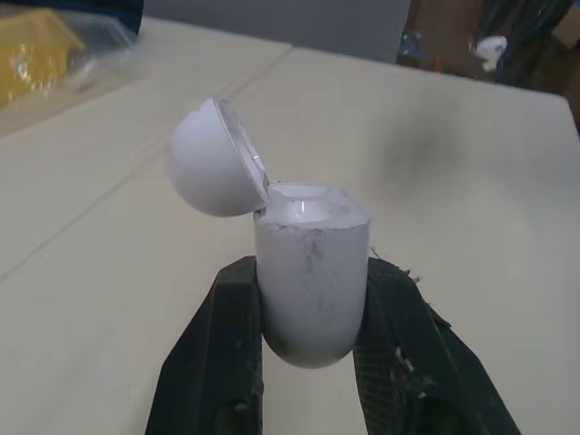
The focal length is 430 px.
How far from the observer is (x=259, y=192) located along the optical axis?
7.3 cm

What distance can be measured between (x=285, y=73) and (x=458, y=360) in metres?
0.577

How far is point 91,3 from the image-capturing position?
1.772ft

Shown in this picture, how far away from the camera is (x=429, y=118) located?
509 mm

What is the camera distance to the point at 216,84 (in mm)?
539

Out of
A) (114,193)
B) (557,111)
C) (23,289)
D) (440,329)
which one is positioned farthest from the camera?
(557,111)

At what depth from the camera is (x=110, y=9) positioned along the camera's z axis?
1.858 ft

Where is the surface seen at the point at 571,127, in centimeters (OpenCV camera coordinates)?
(33.7, -10.8, 52.7)

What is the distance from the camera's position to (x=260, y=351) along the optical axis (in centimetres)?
6.5

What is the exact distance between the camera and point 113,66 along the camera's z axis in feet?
1.638

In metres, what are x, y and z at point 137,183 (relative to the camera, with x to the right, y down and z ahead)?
(-0.129, -0.029, 0.357)

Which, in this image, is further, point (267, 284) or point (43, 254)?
point (43, 254)

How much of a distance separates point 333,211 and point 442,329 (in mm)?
26

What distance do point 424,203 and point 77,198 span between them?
28.6cm

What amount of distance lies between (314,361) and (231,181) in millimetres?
36

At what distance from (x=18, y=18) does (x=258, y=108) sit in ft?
0.899

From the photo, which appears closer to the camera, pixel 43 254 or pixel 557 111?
pixel 43 254

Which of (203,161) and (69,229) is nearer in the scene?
(203,161)

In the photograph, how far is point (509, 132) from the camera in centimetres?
49.7

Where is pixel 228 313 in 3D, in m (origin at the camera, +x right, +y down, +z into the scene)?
(-0.010, 0.016, 0.069)

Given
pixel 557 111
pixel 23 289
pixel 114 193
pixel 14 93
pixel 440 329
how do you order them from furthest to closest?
pixel 557 111, pixel 14 93, pixel 114 193, pixel 23 289, pixel 440 329

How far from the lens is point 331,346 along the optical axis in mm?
75

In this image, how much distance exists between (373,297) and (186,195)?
38mm
